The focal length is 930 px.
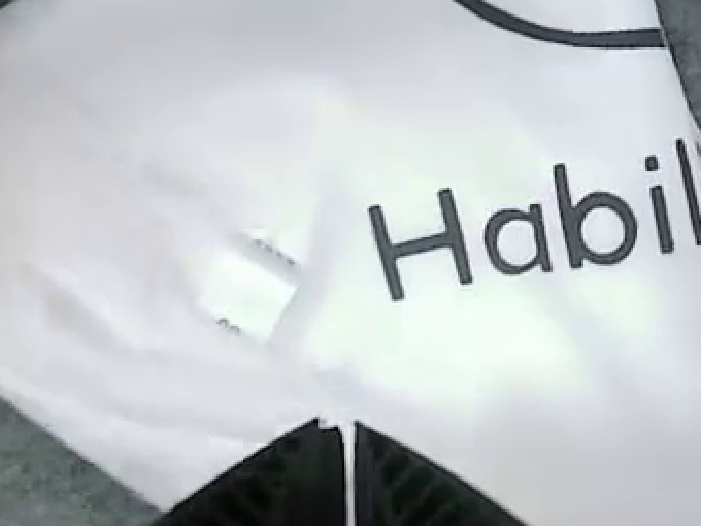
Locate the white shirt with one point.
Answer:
(365, 141)

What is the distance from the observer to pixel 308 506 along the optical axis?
122 millimetres

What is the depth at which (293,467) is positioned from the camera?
121 millimetres

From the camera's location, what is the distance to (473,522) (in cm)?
10.8

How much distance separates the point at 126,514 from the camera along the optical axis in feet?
0.719

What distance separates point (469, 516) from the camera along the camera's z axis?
109 mm

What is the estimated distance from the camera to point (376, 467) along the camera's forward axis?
0.122 meters
